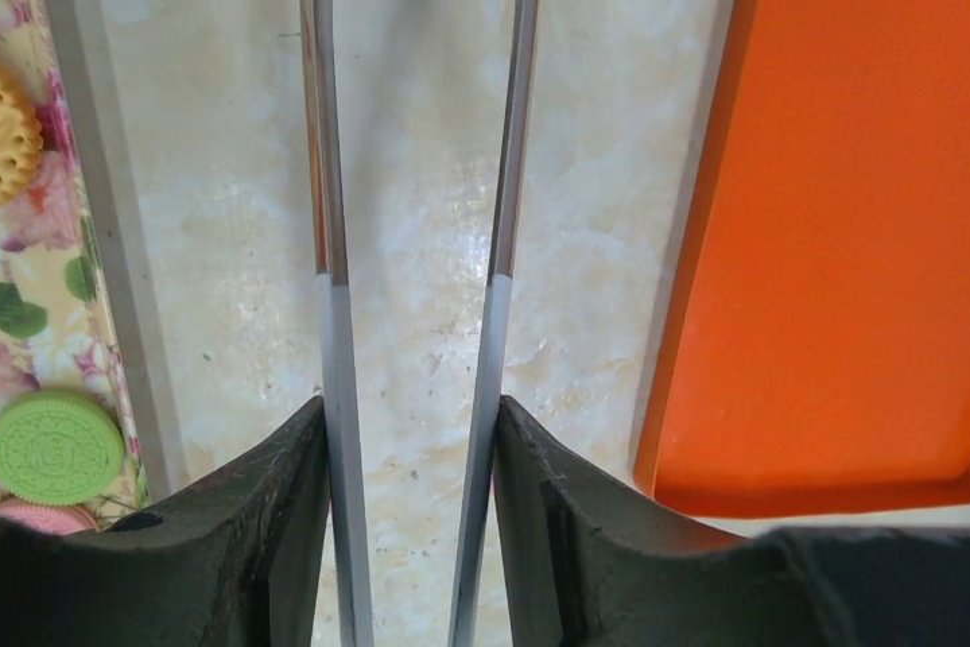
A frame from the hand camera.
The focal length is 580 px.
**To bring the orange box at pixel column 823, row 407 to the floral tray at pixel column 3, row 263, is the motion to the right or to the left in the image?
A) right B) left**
B) left

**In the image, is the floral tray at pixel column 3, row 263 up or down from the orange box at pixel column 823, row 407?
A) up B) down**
A) up

